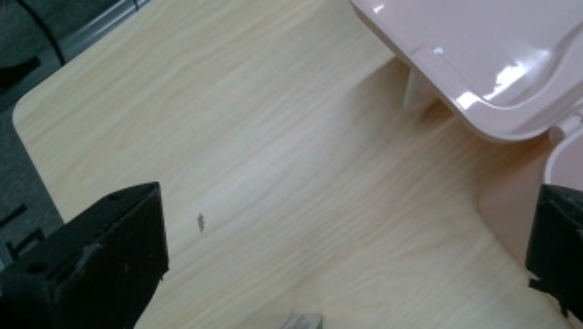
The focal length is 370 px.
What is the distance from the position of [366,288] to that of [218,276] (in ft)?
0.414

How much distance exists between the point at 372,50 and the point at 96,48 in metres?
0.276

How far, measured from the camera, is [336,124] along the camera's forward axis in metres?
0.328

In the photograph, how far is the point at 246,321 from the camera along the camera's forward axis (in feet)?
1.018

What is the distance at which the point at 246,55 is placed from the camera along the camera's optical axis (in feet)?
1.167

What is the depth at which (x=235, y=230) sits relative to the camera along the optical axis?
32.6 cm

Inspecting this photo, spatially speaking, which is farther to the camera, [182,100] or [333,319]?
[182,100]

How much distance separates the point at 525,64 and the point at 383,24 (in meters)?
0.090

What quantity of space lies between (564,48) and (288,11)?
0.232m

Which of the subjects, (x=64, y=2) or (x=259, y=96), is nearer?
(x=259, y=96)

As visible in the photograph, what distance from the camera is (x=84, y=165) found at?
365 mm

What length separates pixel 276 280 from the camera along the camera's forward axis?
1.024 ft

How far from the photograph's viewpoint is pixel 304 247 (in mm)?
313

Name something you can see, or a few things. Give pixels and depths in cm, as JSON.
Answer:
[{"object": "pink box", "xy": [498, 74], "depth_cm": 21.7}]

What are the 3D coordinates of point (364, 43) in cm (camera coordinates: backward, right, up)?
(-33.7, 6.7, 11.0)

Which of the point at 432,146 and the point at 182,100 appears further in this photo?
the point at 182,100

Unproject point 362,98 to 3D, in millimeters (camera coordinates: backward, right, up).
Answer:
(-328, 63, 58)

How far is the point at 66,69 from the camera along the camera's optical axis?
390 millimetres
